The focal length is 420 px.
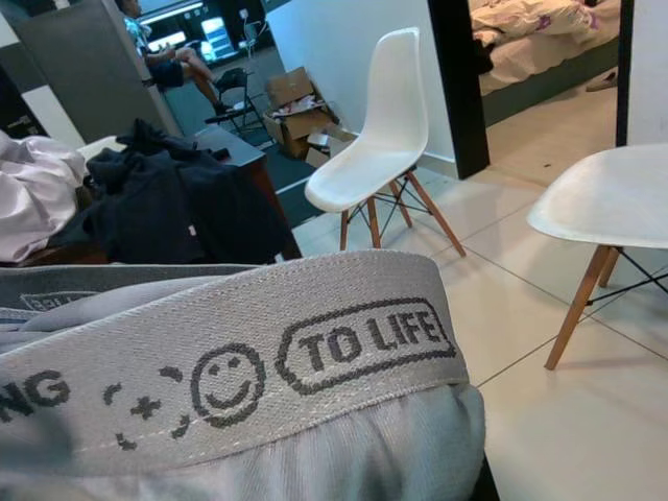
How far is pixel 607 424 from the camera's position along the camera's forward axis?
82.5cm

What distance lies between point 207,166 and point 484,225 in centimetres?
99.6

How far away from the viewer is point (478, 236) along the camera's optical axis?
4.650 ft

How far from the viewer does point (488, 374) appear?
3.272 ft

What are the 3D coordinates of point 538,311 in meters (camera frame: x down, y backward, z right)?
(0.169, -1.086, 0.527)

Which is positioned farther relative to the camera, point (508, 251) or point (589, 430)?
point (508, 251)

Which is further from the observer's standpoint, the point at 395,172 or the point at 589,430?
the point at 395,172

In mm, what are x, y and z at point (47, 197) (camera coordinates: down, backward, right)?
(-93, -804, -550)

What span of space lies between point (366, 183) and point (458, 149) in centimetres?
65.4

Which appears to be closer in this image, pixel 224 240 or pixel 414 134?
pixel 224 240

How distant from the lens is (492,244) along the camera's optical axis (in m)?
1.361

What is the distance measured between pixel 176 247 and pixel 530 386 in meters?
0.806

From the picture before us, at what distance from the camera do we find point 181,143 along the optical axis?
2.874ft

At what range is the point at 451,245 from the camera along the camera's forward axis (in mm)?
1426

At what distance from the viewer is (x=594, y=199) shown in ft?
2.667

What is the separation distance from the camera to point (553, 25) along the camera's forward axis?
188.2 centimetres

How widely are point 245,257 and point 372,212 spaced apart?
520mm

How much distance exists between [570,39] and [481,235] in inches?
47.76

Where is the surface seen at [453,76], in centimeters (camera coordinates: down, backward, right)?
(-62.5, -155.0, 44.0)

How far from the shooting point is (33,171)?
2.657 feet

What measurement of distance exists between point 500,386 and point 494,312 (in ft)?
0.752
